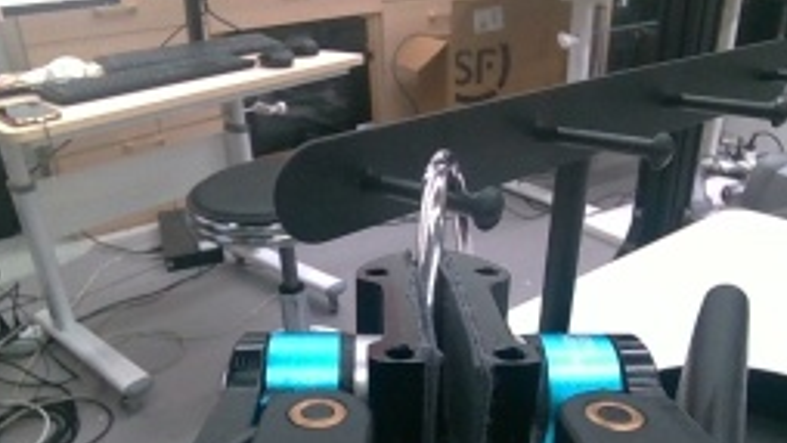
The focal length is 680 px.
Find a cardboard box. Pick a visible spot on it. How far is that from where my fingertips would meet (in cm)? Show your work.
Where the fingertips would meet: pixel (426, 350), depth ≈ 11.4 cm
Cardboard box: pixel (497, 57), depth ≈ 241.1 cm
Ahead = object depth − fingertip depth = 241.1 − 11.4 = 229.7 cm
Right of the fingertips ≈ 45.1 cm
Down from the fingertips ≈ -90.3 cm
Straight-line distance = √(ahead² + right² + down²) = √(229.7² + 45.1² + (-90.3)²) = 250.9 cm
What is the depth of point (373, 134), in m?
0.168
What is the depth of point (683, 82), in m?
0.239
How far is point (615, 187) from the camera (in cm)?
237.8
